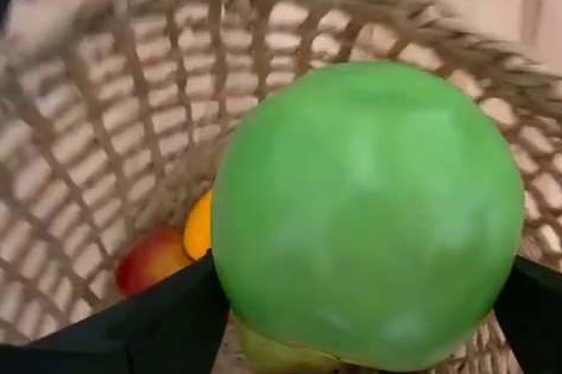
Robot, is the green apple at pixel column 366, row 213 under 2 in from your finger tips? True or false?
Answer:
true
